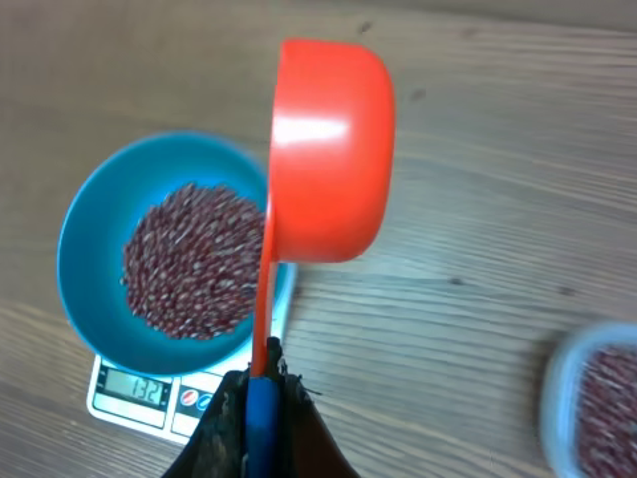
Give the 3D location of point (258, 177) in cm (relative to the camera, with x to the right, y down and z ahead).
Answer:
(-4.2, -4.3, 29.5)

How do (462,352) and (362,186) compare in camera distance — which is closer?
(362,186)

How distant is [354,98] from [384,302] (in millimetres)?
285

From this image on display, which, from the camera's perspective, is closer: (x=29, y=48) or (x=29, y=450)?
(x=29, y=450)

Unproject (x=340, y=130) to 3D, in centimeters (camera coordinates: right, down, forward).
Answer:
(0.5, -2.5, 9.9)

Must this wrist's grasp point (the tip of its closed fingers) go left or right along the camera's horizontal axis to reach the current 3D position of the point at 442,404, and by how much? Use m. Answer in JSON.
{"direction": "right", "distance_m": 0.107}

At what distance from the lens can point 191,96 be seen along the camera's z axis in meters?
0.421

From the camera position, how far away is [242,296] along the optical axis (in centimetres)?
32.5

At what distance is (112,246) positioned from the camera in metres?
0.332

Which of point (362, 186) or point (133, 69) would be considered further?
point (133, 69)

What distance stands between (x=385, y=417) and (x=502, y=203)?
0.664ft

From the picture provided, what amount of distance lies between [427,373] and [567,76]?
0.288 m

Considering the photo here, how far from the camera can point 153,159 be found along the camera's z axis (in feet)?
1.031

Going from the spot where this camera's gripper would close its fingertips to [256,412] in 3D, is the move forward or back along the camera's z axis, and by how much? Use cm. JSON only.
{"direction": "back", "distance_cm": 2.2}

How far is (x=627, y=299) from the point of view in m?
0.360

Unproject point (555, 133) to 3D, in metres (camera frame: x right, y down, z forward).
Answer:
(0.203, -0.091, 0.392)

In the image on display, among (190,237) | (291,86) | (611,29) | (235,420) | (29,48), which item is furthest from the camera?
(29,48)

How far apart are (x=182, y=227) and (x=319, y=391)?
17.4cm

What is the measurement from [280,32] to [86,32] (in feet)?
0.712

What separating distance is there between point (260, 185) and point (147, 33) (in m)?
0.268

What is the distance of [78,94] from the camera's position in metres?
0.430

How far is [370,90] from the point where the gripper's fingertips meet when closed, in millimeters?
74

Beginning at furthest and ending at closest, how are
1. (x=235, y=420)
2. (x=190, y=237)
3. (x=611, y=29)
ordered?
1. (x=611, y=29)
2. (x=190, y=237)
3. (x=235, y=420)

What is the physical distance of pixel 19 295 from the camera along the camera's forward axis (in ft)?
1.272

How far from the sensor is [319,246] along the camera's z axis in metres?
0.107

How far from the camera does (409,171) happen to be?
391mm

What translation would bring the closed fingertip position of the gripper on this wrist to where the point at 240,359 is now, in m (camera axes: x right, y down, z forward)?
(-0.052, 0.062, 0.246)
